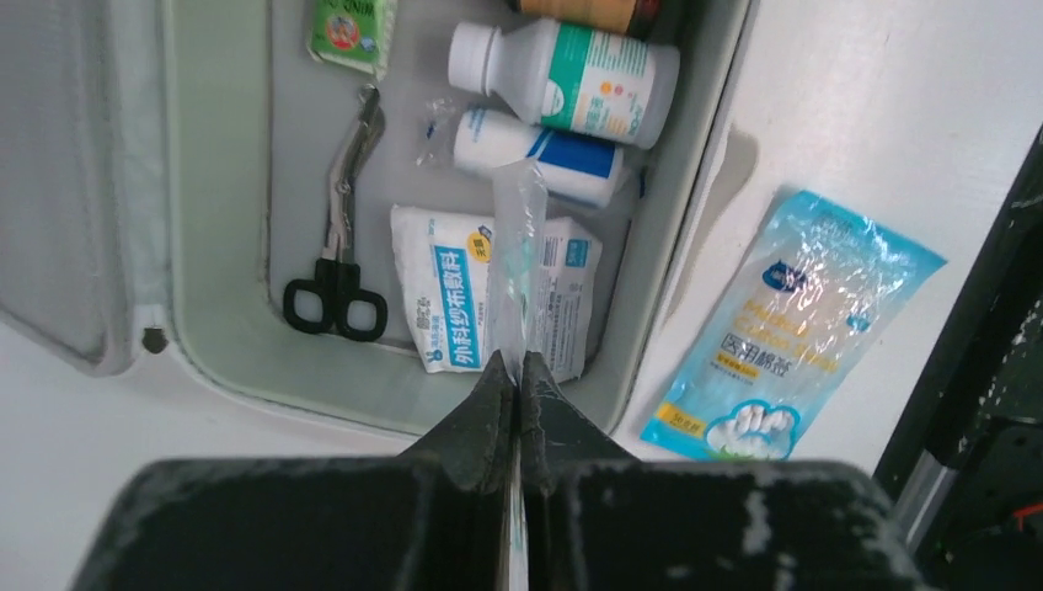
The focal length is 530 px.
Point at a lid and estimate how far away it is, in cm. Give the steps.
Position in the image: (472, 36)
Endpoints: (449, 53), (488, 60)
Apparent size = √((488 − 449)² + (60 − 53)²) = 40 px
Real size ≈ 1.7 cm
Distance from the camera = focal length × real size / apparent size = 530 × 1.7 / 40 = 22.5 cm
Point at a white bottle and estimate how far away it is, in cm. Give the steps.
Position in the image: (584, 80)
Endpoints: (451, 50), (670, 101)
Apparent size = √((670 − 451)² + (101 − 50)²) = 225 px
Real size ≈ 9.9 cm
Distance from the camera = focal length × real size / apparent size = 530 × 9.9 / 225 = 23.3 cm
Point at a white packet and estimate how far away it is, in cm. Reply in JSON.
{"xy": [439, 240], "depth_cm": 28.2}
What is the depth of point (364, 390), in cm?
28.0
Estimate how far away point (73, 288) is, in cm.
23.8
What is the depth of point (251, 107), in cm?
26.6
